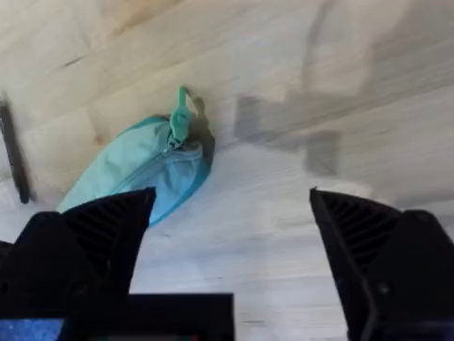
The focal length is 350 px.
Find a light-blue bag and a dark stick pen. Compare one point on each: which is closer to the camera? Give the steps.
Light-blue bag: at (150, 159), depth ≈ 28.5 cm
Dark stick pen: at (5, 119), depth ≈ 42.0 cm
Depths: 28.5 < 42.0
Closer: light-blue bag
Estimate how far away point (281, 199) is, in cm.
32.8
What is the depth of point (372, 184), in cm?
29.2
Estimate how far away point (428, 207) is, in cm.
28.2
